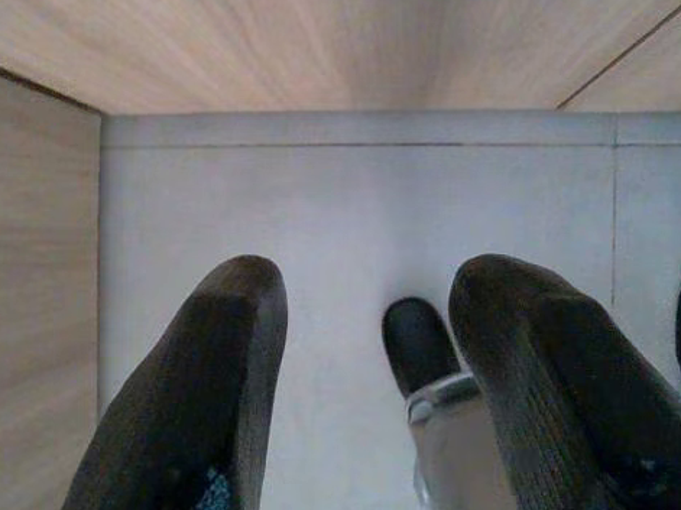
[request] For this image, determine the depth of the point at [314, 237]. I need it in m.
[reply] 0.668 m
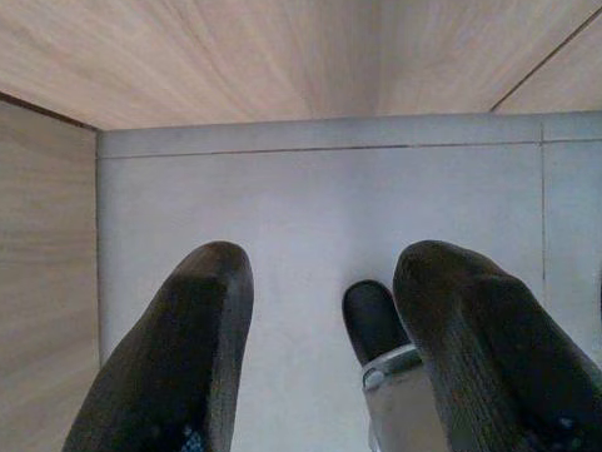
[request] For this image, determine the depth of the point at [73, 6]. I need it in m.
[reply] 0.296 m
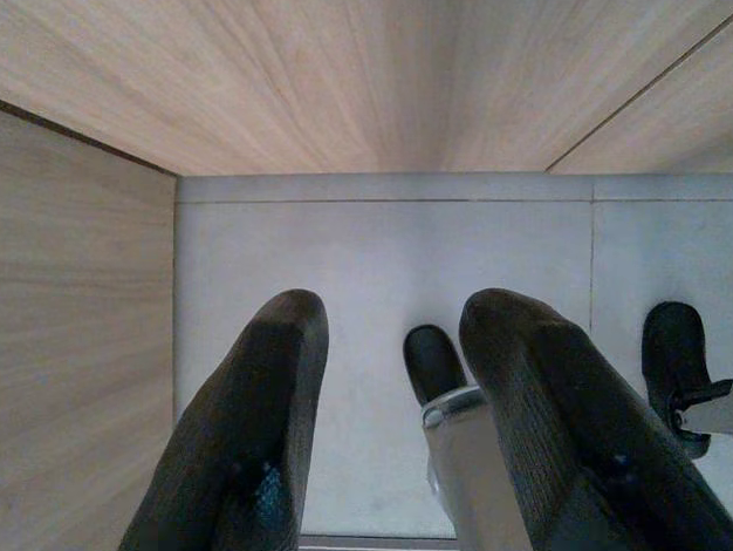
[request] For this image, determine the depth of the point at [213, 109]. I need it in m.
[reply] 0.387 m
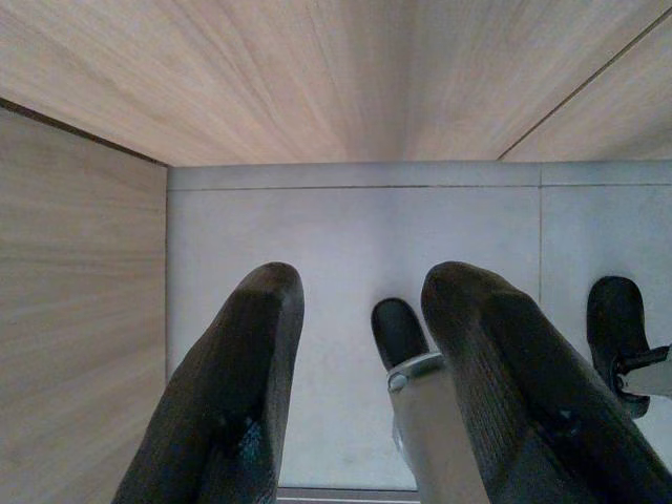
[request] For this image, determine the depth of the point at [29, 293]. I need it in m.
[reply] 0.416 m
